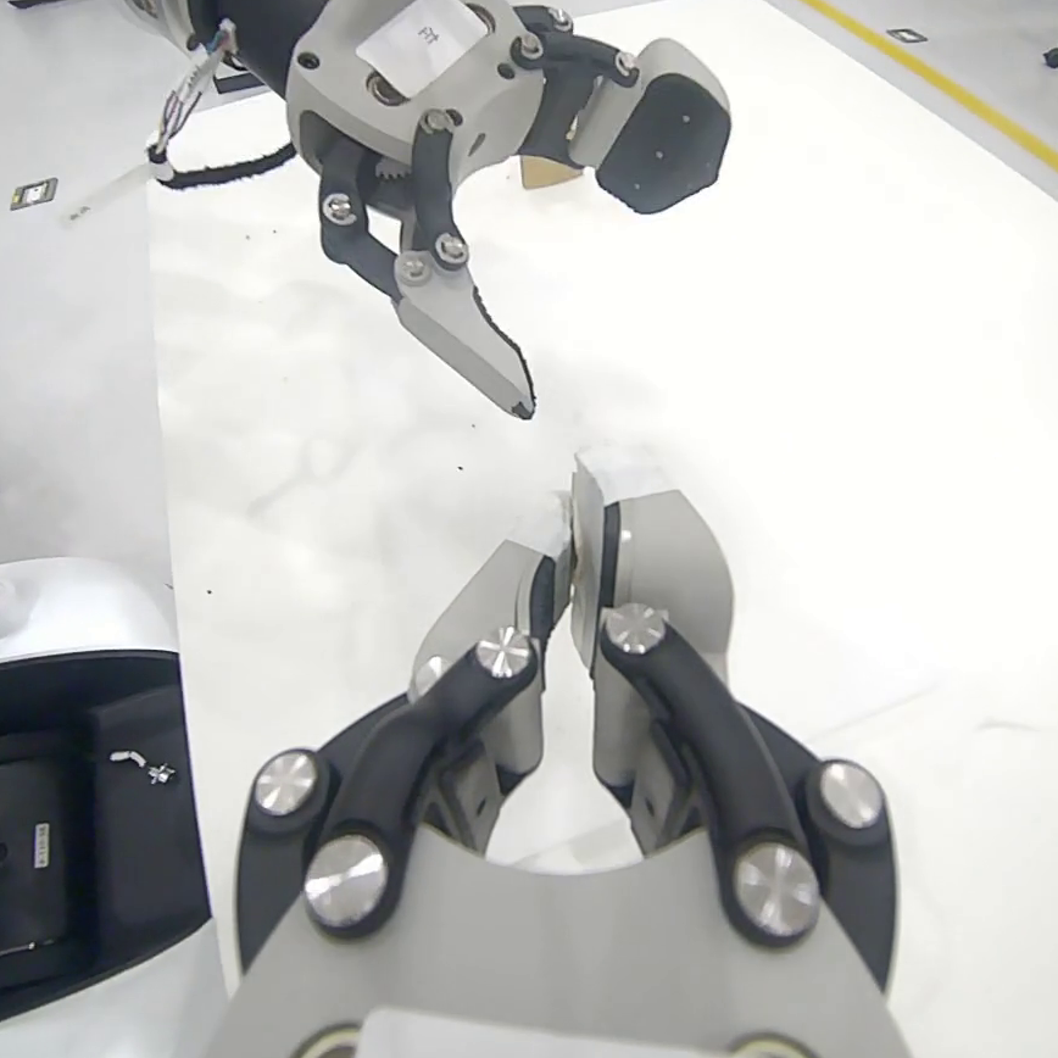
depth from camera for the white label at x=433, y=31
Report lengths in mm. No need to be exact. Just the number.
165
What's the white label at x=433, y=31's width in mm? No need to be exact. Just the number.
21
